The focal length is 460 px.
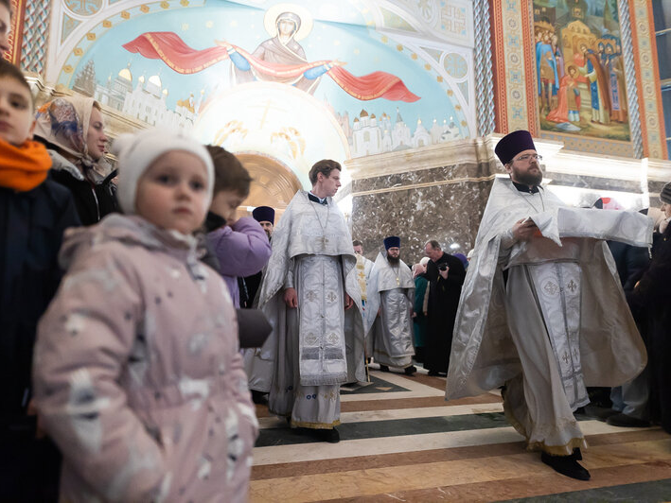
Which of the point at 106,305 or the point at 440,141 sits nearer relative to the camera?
the point at 106,305

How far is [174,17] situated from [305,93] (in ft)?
9.69

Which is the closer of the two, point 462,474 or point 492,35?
point 462,474

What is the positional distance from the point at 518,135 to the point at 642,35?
386 inches

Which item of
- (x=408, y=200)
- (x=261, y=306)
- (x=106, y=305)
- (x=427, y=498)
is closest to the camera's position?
(x=106, y=305)

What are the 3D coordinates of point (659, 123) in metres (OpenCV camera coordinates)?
(6.80, -2.70, 9.87)

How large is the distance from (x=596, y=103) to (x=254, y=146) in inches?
301

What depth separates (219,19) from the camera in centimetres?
849

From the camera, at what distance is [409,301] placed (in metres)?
6.55

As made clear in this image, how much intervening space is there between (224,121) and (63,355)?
1012 cm

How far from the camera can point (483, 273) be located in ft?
9.28

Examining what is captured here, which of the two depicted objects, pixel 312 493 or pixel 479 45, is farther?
pixel 479 45

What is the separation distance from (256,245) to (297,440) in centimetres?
180

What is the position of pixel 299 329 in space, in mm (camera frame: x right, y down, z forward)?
(-257, 554, 3250)

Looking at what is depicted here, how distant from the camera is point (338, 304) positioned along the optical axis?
3303 mm

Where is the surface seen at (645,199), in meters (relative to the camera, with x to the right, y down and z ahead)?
(6.22, -1.05, 9.40)

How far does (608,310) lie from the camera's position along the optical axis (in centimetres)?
286

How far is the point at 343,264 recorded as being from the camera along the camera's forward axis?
341 cm

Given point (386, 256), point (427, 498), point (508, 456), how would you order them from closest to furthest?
point (427, 498) → point (508, 456) → point (386, 256)

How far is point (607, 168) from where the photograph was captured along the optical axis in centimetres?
923

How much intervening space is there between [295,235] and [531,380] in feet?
5.76

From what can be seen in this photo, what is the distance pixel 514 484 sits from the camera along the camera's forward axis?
2264mm

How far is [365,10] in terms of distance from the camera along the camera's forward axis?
347 inches
